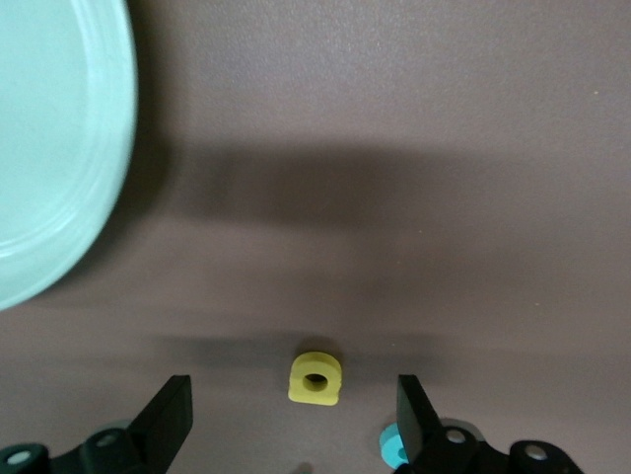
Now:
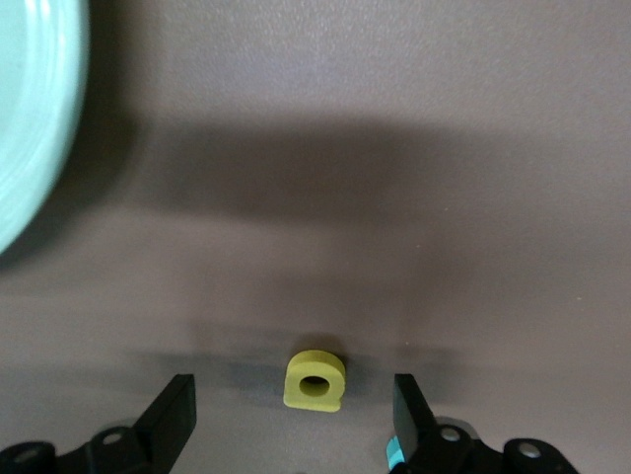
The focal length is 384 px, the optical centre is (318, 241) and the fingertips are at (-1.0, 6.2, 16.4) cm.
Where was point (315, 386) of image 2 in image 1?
[316, 383]
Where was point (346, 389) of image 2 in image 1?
[343, 384]
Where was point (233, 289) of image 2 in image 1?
[249, 292]
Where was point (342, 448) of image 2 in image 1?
[341, 439]
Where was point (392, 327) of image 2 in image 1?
[384, 325]
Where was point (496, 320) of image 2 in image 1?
[476, 316]
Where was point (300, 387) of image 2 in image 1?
[302, 383]
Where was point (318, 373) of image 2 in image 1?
[318, 371]
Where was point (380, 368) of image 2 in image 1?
[374, 360]
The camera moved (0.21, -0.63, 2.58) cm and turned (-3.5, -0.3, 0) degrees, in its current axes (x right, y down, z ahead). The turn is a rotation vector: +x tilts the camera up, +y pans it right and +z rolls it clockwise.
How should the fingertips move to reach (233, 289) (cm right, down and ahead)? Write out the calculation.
Match in image 1: (249, 292)
Lens distortion: small
Corrected for the turn = (249, 292) rotated by (3.5, 0.3, 0) degrees = (251, 268)
Disparity in y = 268 - 289 = -21 px
Pixels from centre = 268 - 241 = 27 px
Depth = (focal length * move down - pixels from centre * move ahead) / disparity = (384 * (-0.63) - 27 * 2.58) / (-21) = (-241.92 - 69.66) / (-21) = -311.58 / (-21) = 14.8 cm
Right of the camera = (x - centre x) * depth / focal length = (233 - 318) * 14.8 / 384 = -3.3 cm
Down from the camera = (y - centre y) * depth / focal length = (289 - 241) * 14.8 / 384 = 1.9 cm
From the fingertips = (right, down, depth) - fingertips = (-3.3, 1.9, 14.8) - (-1.0, 6.2, 16.4) = (-2.3, -4.3, -1.6) cm
Would closing now pinch that exact spot? no
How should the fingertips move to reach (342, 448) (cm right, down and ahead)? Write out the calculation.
Match in image 1: (341, 439)
Lens distortion: small
Corrected for the turn = (341, 439) rotated by (3.5, 0.3, 0) degrees = (342, 410)
Disparity in y = 410 - 448 = -38 px
Pixels from centre = 410 - 241 = 169 px
Depth = (focal length * move down - pixels from centre * move ahead) / disparity = (384 * (-0.63) - 169 * 2.58) / (-38) = (-241.92 - 436.02) / (-38) = -677.94 / (-38) = 17.8 cm
Right of the camera = (x - centre x) * depth / focal length = (342 - 318) * 17.8 / 384 = 1.1 cm
Down from the camera = (y - centre y) * depth / focal length = (448 - 241) * 17.8 / 384 = 9.6 cm
From the fingertips = (right, down, depth) - fingertips = (1.1, 9.6, 17.8) - (-1.0, 6.2, 16.4) = (2.1, 3.4, 1.4) cm
Would closing now pinch that exact spot? no
